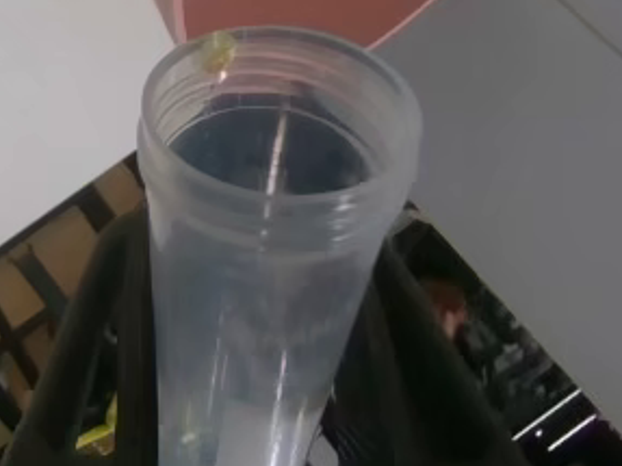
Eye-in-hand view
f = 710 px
Which is farther from the spot the photo was taken from, the spot at column 551, row 22 or the spot at column 53, row 81?
A) the spot at column 551, row 22
B) the spot at column 53, row 81
A
closer one? the spot at column 616, row 274 / the spot at column 254, row 406
A) the spot at column 616, row 274
B) the spot at column 254, row 406
B
Which is at less depth: the spot at column 495, row 31 or the spot at column 102, row 291?
A) the spot at column 495, row 31
B) the spot at column 102, row 291
B
Estimate the distance between the camera and the spot at column 449, row 118.
A) 51 cm
B) 25 cm
C) 73 cm
D) 35 cm
A
